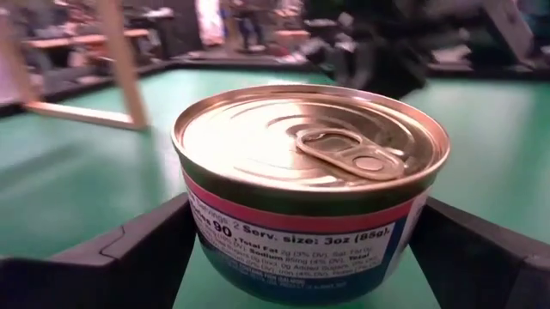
### If the end effector should aim straight at the tin at (x=312, y=159), what in-plane move is needed? Round it.
right 0 centimeters; up 3 centimeters

### Q: how far are the fingertips from the gold pull-tab lid at (x=365, y=160)? Round it.
approx. 4 centimeters

### So how far away from us is the tin at (x=312, y=159) in this picture? Round it.
approx. 8 centimeters

